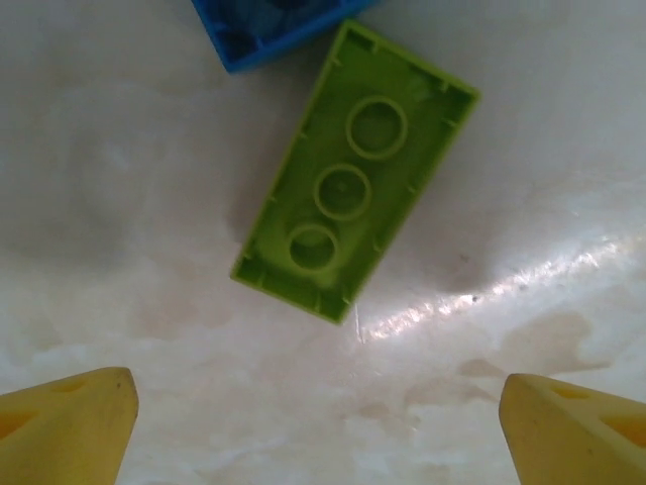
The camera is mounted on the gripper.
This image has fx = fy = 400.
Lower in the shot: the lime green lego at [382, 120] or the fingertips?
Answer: the fingertips
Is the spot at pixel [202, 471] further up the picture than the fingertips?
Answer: no
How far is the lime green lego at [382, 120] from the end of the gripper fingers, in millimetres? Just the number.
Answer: 63
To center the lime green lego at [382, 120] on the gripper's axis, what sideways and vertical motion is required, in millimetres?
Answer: right by 13 / up by 58
